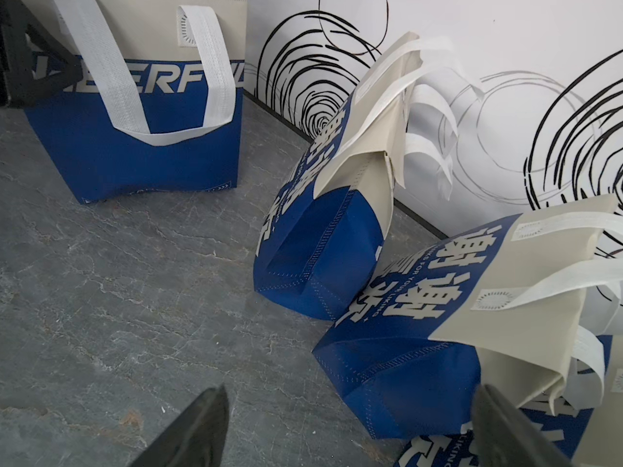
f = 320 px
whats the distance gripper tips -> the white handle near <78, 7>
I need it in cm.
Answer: ~31.5 cm.
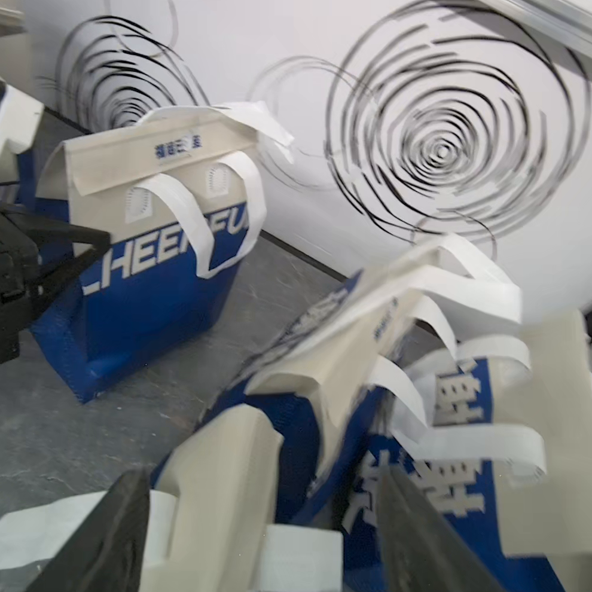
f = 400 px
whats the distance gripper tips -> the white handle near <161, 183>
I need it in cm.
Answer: ~24.5 cm.
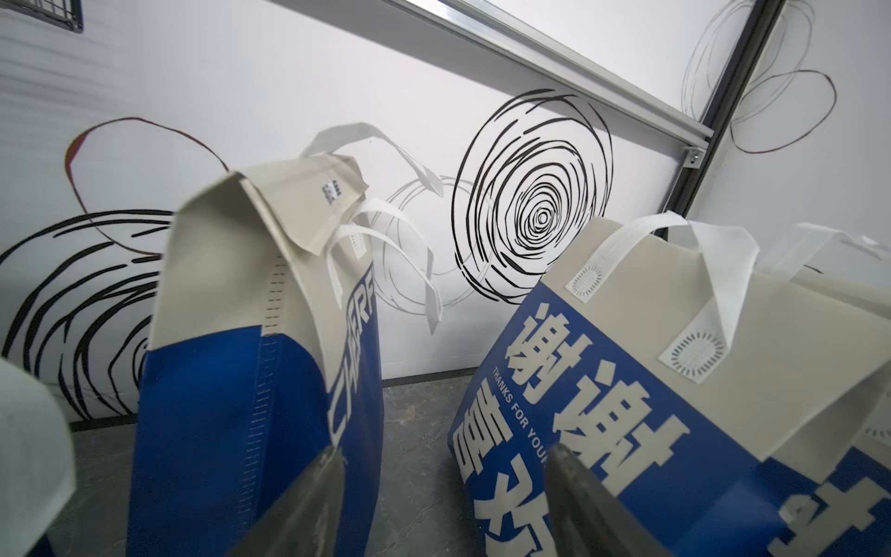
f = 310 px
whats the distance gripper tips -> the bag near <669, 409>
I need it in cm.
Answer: ~15.0 cm.
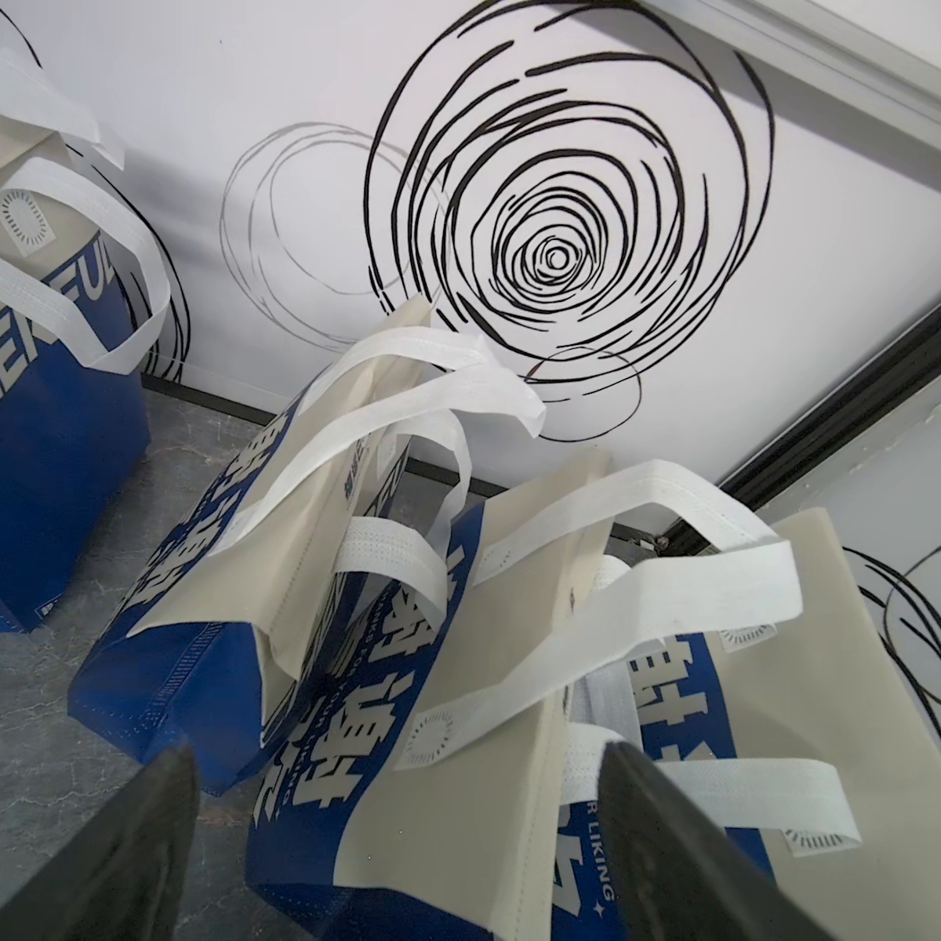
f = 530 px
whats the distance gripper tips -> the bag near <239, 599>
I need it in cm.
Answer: ~8.8 cm.
